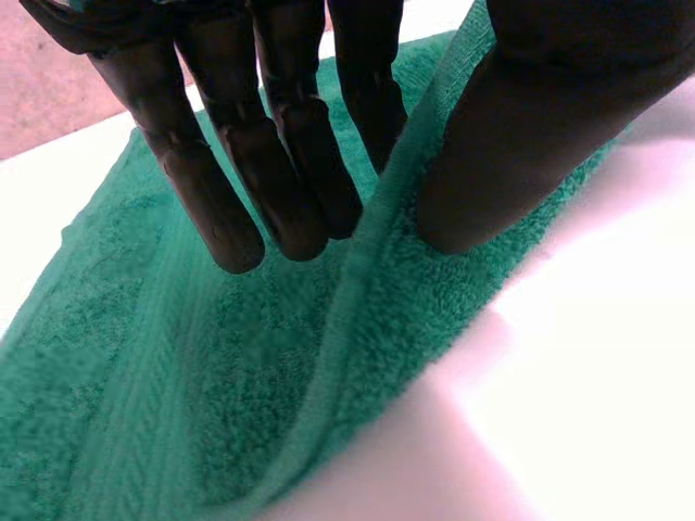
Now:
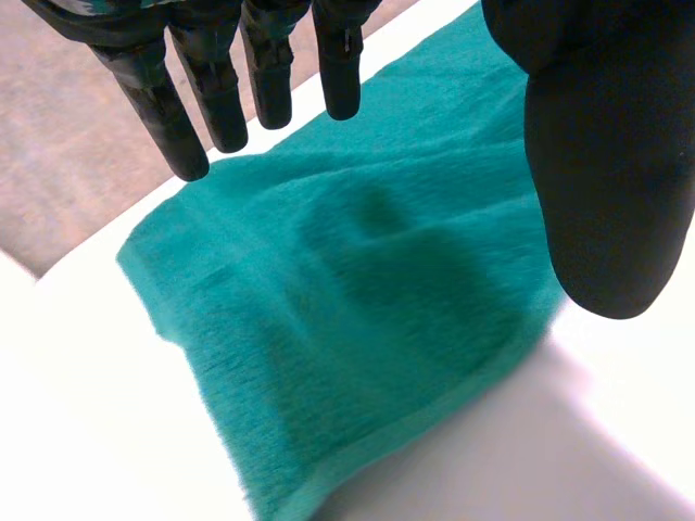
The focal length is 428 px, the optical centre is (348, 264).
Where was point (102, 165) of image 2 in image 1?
out of view
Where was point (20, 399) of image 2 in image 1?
out of view
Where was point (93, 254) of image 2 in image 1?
out of view
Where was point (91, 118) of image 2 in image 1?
out of view
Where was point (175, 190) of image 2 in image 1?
[3, 175]
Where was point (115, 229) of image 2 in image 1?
out of view
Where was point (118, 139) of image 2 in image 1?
out of view
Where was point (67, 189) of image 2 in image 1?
out of view
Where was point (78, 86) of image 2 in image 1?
out of view
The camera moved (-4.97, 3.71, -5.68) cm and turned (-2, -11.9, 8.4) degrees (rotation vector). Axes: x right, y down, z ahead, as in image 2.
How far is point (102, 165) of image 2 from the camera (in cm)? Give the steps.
In image 1: out of view, so can't triangulate
Estimated depth ≈ 63.0 cm
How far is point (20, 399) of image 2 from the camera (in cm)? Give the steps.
In image 1: out of view, so can't triangulate
Estimated depth ≈ 32.0 cm
